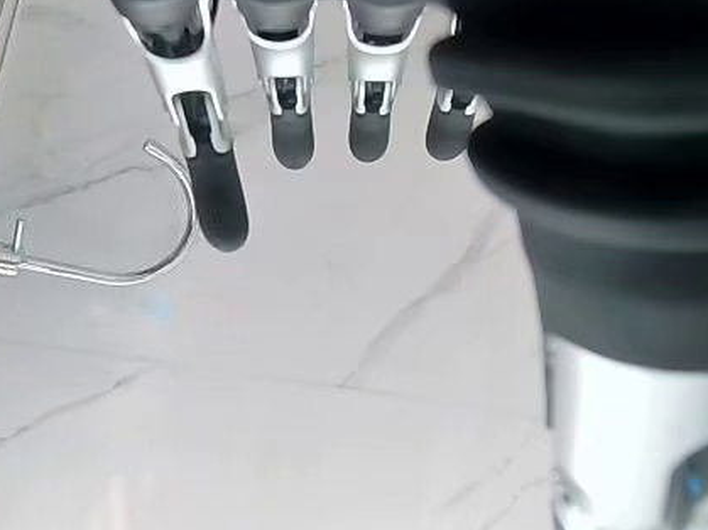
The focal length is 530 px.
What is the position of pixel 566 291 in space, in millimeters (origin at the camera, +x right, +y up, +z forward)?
(26, -3, 64)

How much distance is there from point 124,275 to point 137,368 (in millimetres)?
158

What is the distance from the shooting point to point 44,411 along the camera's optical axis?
826mm

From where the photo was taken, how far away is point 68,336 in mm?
832

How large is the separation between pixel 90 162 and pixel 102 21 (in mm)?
219

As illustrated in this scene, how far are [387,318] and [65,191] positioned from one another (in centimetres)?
59.8

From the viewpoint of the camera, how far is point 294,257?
0.96 meters

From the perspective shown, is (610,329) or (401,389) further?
(401,389)

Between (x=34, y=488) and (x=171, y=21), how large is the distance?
949mm

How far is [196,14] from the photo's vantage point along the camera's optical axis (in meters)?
0.10

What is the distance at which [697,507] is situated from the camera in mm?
70

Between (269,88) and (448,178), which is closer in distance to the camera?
(269,88)

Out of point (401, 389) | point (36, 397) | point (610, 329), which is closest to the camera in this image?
point (610, 329)

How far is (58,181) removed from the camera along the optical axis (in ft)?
2.66

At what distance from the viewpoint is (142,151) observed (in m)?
0.85

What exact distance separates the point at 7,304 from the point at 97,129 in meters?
0.30

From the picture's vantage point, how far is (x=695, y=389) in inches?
2.36

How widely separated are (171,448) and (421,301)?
1.755 ft

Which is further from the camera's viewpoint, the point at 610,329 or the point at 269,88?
the point at 269,88

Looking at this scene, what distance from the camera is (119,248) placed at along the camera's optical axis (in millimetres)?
850

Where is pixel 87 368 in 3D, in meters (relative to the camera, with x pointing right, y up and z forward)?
(-0.426, -0.165, 0.845)

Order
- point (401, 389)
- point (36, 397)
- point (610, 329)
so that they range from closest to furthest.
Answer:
1. point (610, 329)
2. point (36, 397)
3. point (401, 389)

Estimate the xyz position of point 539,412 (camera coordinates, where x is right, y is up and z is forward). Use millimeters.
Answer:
(431, -345, 1212)
